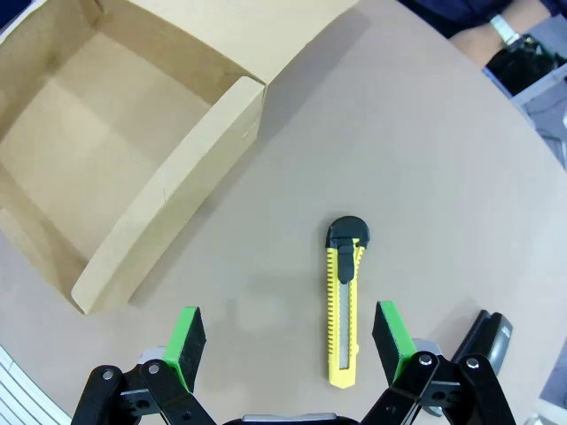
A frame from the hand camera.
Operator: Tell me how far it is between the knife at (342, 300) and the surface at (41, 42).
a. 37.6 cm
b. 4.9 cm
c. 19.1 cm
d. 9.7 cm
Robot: a.
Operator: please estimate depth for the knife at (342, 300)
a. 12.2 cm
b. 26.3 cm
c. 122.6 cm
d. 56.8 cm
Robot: b.
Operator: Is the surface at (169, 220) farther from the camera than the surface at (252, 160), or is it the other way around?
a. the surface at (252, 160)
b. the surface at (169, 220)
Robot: a.
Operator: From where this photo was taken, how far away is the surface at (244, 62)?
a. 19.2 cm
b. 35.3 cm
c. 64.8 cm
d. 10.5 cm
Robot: a.
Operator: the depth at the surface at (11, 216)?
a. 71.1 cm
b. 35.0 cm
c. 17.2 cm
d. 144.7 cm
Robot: c.
